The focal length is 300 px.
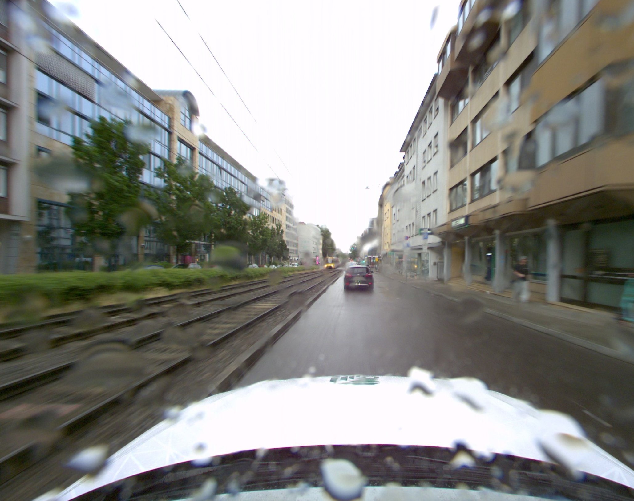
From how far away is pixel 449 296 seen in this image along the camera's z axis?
12.3m

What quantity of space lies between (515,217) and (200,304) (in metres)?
11.7

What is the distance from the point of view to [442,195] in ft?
65.4

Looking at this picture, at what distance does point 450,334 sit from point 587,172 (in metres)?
4.92

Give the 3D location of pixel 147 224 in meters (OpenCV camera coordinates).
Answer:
(-16.68, -2.42, 32.06)

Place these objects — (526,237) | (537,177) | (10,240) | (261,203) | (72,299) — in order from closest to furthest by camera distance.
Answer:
(537,177)
(72,299)
(526,237)
(10,240)
(261,203)

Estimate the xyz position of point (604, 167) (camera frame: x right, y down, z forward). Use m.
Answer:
(6.20, -1.77, 5.84)

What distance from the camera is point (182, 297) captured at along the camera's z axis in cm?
1316

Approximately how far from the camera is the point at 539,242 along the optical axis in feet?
39.4

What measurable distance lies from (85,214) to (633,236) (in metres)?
27.0

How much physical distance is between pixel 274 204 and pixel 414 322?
74078 mm

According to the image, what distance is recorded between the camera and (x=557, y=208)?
7.64m

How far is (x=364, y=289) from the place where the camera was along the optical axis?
59.1 feet

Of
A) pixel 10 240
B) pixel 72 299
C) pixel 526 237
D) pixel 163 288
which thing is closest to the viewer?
pixel 72 299

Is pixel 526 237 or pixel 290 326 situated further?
pixel 526 237

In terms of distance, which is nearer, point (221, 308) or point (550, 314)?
point (550, 314)

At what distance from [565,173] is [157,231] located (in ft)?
103

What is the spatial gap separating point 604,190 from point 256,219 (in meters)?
49.6

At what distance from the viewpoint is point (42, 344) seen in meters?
5.96

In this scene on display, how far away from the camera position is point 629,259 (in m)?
6.30

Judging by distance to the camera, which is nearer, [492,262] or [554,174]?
[554,174]

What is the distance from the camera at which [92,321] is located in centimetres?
860

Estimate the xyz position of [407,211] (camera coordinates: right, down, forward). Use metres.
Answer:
(10.53, -4.38, 33.47)
